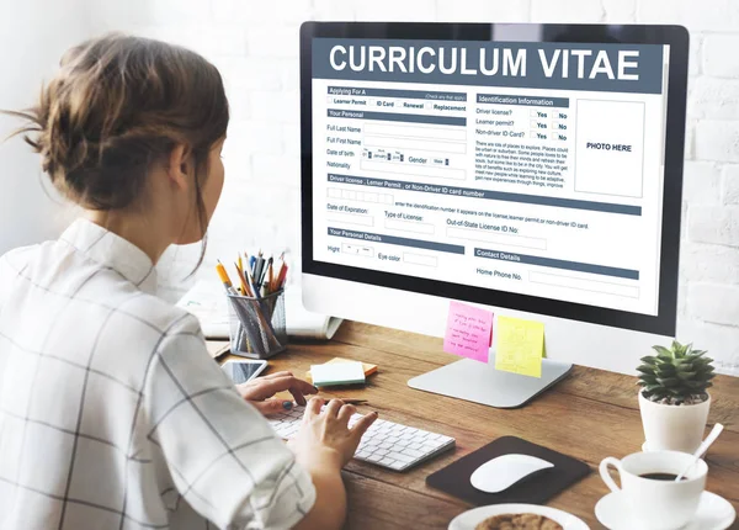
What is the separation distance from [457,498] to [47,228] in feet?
5.03

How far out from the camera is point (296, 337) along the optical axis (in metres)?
1.71

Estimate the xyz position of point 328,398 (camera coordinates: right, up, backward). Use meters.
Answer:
(-0.06, -0.20, -1.46)

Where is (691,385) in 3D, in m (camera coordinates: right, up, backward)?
(0.39, -0.15, -1.22)

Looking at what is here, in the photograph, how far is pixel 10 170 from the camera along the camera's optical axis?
7.44ft

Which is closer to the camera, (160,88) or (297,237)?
(160,88)

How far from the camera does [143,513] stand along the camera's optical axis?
1.01 meters

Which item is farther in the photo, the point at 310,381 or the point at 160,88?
the point at 310,381

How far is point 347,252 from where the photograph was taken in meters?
1.55

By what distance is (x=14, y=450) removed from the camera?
1.07 m

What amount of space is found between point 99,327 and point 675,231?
70 cm

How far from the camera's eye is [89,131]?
105 centimetres

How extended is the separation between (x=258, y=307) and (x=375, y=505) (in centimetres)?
55

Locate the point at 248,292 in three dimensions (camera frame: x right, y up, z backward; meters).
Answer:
(-0.20, -0.05, -1.63)

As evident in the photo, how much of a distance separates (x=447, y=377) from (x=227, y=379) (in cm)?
58

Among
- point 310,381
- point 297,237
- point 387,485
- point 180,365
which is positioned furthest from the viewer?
point 297,237

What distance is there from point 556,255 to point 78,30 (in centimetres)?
150

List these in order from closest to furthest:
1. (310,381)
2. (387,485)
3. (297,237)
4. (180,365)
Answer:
(180,365) → (387,485) → (310,381) → (297,237)

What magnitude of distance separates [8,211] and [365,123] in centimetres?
114

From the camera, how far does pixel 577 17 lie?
1.68 m

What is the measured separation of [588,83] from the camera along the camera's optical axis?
127cm

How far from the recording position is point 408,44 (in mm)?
1420

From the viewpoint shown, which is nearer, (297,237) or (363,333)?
(363,333)
